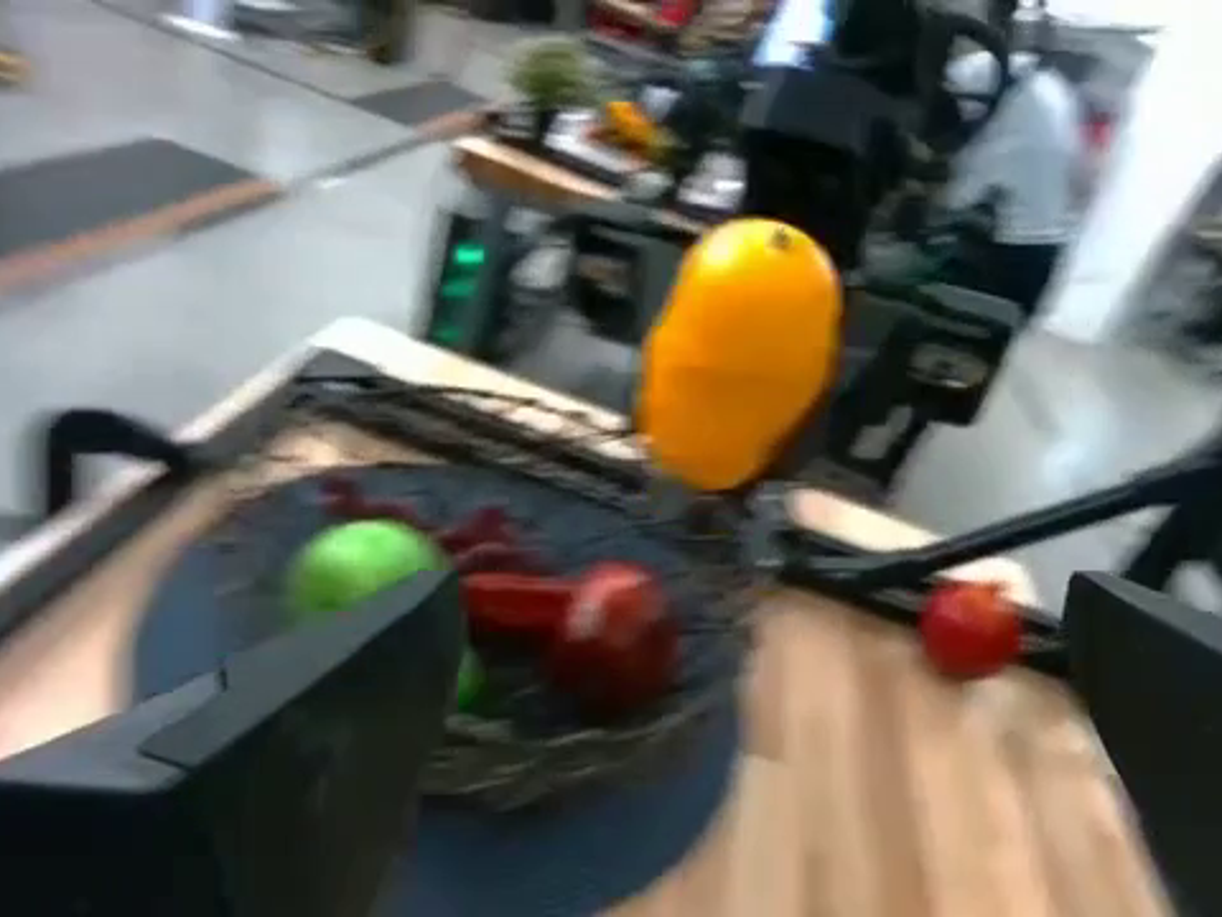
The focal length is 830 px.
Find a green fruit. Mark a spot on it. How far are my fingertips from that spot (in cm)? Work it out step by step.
Where the fingertips would meet: pixel (784, 609), depth ≈ 11.0 cm
Green fruit: pixel (365, 556), depth ≈ 45.2 cm
Forward = object depth − fingertip depth = 45.2 − 11.0 = 34.2 cm
Right of the fingertips ≈ -19.9 cm
Down from the fingertips ≈ 3.1 cm
Distance = √(forward² + right² + down²) = √(34.2² + (-19.9)² + 3.1²) = 39.7 cm
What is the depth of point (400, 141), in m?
4.123
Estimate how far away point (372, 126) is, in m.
4.180
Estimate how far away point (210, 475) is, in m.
0.559
